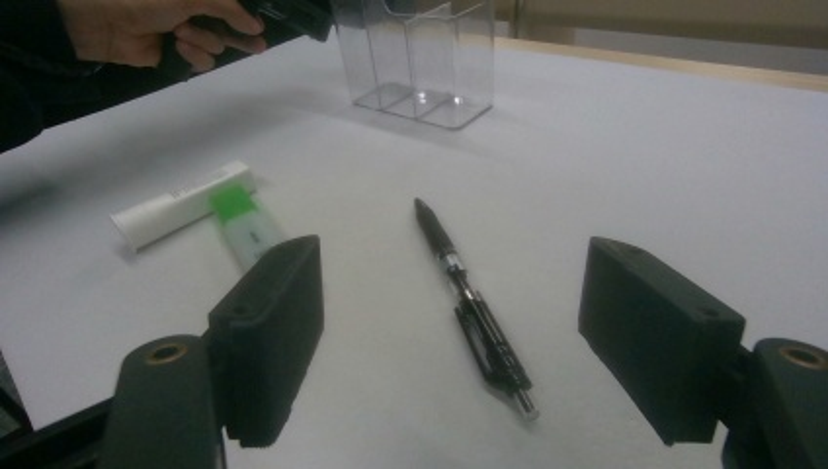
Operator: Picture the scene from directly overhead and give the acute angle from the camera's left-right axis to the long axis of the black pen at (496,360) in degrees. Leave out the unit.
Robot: 73
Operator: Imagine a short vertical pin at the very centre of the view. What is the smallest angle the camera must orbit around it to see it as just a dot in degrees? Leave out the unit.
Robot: 50
